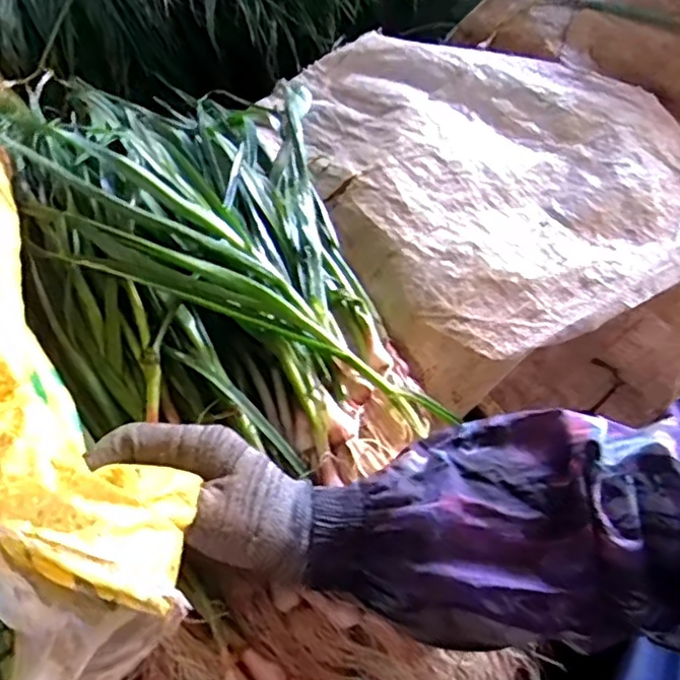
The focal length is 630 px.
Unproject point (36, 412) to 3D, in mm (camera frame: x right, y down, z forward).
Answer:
(-130, 31, 277)

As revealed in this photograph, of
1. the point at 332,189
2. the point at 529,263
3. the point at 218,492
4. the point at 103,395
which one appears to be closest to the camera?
the point at 218,492

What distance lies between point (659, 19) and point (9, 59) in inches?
35.47

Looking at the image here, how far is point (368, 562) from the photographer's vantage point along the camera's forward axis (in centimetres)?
31.5

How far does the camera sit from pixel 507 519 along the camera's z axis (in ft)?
1.02

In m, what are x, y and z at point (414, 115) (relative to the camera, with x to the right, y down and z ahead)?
(0.076, -0.230, 0.631)

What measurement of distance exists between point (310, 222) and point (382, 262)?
7.1 cm

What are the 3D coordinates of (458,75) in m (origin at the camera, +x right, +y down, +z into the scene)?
(0.129, -0.289, 0.671)

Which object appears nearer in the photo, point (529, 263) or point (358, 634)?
point (358, 634)

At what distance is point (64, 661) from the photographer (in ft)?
0.79

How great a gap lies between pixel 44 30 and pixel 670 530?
109.0 centimetres

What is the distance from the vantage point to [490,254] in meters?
0.49

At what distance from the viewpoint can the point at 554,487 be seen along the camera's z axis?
32.6 cm

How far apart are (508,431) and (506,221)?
0.23 meters

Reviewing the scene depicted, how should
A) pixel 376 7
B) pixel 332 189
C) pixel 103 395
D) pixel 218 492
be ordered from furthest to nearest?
pixel 376 7
pixel 332 189
pixel 103 395
pixel 218 492

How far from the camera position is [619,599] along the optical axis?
303mm

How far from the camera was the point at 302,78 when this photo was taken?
76.4 cm

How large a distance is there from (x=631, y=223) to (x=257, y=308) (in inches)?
12.30

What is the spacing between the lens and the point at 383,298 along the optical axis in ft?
1.65

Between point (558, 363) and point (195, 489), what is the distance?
31.6cm

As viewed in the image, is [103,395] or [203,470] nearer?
[203,470]

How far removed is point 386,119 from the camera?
0.64 metres

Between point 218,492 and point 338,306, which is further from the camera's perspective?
point 338,306
